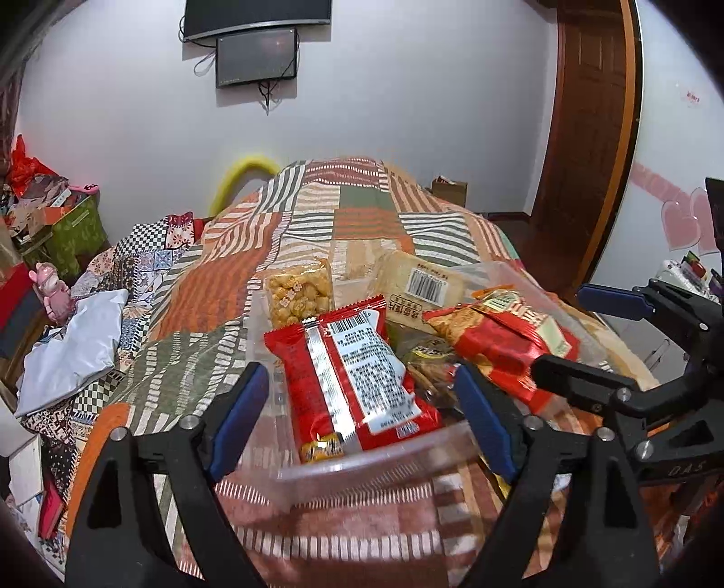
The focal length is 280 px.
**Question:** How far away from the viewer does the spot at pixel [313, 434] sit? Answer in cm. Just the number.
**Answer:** 13.0

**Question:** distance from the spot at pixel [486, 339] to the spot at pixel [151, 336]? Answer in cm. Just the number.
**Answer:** 42.3

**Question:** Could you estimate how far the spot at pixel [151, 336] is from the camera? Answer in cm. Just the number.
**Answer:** 32.2

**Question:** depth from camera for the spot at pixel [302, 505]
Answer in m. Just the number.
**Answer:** 0.143

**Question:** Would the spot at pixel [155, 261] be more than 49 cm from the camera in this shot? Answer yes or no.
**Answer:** yes

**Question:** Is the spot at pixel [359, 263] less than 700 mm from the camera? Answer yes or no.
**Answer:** yes

